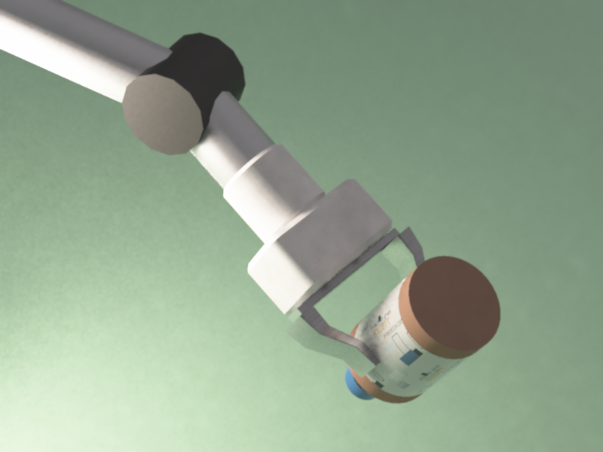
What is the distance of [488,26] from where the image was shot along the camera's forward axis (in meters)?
1.892

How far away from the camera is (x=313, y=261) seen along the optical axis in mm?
923

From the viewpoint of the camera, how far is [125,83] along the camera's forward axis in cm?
95.6

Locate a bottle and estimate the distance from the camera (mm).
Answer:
[425, 329], 880 mm

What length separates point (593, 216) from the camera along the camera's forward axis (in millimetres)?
1565

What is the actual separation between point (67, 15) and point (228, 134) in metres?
0.136

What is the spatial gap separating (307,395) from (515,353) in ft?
0.720

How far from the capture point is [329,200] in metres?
0.950

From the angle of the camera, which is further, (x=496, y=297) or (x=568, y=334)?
(x=568, y=334)

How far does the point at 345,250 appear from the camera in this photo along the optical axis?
937 millimetres

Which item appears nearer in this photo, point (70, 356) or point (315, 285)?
point (315, 285)

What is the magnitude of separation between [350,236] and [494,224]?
61.5 centimetres

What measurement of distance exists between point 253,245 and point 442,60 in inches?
18.87

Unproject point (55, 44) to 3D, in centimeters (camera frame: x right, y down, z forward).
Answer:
(-16.6, -12.2, 94.9)

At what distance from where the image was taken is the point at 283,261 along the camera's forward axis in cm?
92.3

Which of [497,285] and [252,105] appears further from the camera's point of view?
[252,105]

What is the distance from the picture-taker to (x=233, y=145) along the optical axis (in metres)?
0.950

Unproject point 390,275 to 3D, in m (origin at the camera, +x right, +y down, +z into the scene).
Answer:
(0.092, 0.051, 1.441)
